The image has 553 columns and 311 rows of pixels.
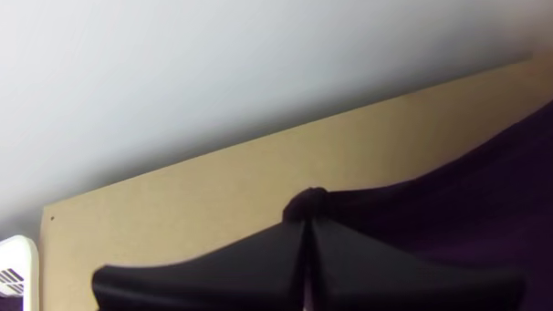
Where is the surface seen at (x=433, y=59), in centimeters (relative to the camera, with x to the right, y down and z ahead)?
(32.2, -19.7, 57.0)

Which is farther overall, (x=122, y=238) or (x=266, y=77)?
(x=266, y=77)

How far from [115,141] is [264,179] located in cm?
27.8

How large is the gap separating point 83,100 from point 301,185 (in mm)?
349

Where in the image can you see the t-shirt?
[528,189]

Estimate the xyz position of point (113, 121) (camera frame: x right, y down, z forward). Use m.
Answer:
(-0.262, -0.051, 0.455)

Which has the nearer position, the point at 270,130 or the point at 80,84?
the point at 80,84

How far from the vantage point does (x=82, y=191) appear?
51.6 centimetres

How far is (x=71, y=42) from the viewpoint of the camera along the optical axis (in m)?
0.35

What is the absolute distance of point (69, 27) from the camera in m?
0.33

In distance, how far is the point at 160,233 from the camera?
0.34 m

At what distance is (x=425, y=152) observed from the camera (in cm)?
37.8

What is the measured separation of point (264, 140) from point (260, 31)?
159mm

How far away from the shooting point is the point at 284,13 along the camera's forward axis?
419 mm

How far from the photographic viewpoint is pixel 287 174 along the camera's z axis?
38.1 centimetres

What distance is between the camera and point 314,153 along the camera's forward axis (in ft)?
1.30

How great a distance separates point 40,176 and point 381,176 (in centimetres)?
58.3

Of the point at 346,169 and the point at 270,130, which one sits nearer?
the point at 346,169
